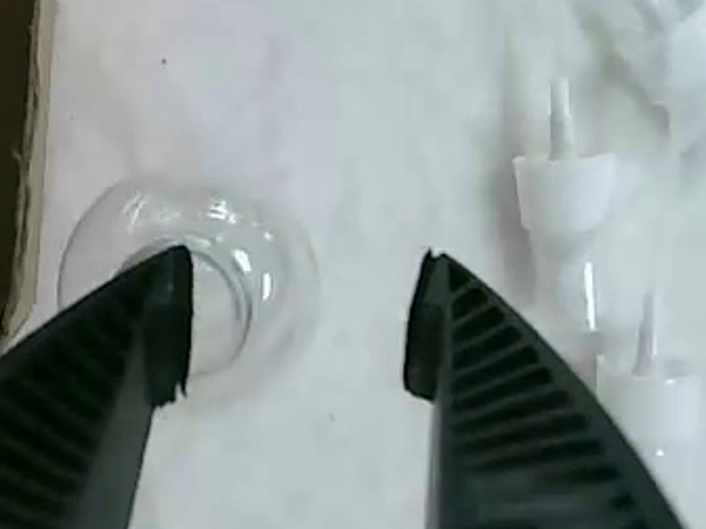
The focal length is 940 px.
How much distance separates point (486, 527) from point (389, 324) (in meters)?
0.155

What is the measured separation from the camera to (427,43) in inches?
9.56

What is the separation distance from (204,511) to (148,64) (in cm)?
11.2

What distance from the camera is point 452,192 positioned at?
0.808ft

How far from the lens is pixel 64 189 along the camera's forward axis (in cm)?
22.6

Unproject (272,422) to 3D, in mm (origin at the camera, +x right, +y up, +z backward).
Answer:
(-20, -40, -241)

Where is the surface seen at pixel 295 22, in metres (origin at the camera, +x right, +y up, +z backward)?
(-0.014, 0.061, -0.235)

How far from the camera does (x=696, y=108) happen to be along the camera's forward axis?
10.11 inches

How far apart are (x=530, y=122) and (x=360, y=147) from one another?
0.045 m

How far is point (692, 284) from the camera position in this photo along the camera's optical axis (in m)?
0.260

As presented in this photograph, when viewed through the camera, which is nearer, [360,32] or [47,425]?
[47,425]

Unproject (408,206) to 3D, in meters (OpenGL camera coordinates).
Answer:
(0.014, 0.015, -0.244)

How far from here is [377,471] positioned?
0.809ft

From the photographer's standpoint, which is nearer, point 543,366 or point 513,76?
point 543,366

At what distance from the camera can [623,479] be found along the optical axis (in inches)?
3.83

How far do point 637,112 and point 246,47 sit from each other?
0.103 metres

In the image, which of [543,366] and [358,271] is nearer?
[543,366]

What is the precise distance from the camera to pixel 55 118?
22.5cm

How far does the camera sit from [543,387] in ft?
0.367

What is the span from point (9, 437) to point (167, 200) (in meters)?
0.138
